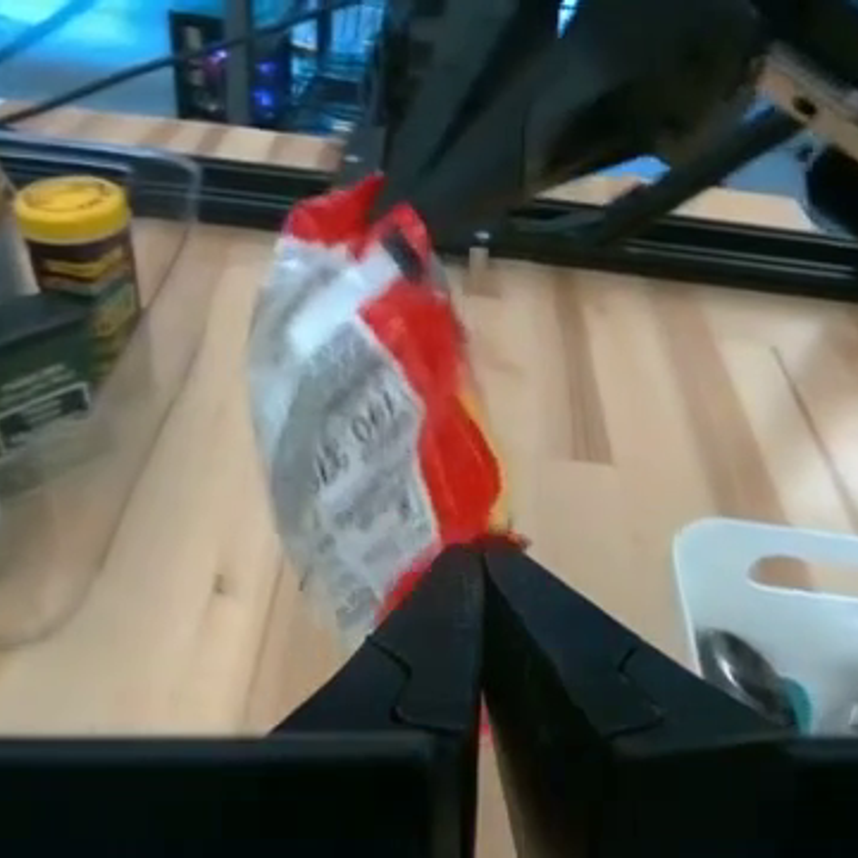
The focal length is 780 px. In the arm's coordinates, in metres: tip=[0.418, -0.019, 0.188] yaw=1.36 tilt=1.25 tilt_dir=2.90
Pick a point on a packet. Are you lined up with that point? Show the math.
Packet: at (382, 468)
Spot straight below the gripper: below the image
Offset right in the image ≈ -0.016 m
Offset up in the image ≈ 0.032 m
Image right, in the arm's axes = (cos(yaw), sin(yaw)) = (cos(1.36), sin(1.36)) = (0.209, 0.978)
Image up, in the arm's axes = (-sin(yaw), cos(yaw)) = (-0.978, 0.209)
Move = offset right · image right + offset up · image up = -0.016 · (0.209, 0.978) + 0.032 · (-0.978, 0.209) = (-0.035, -0.009) m
Target = tip + move = (0.418, -0.019) + (-0.035, -0.009) = (0.383, -0.028) m
Length of the move = √((-0.035)² + (-0.009)²) = 0.036 m
Lined up (within 0.02 m)? 0.036 ≥ 0.02, so no
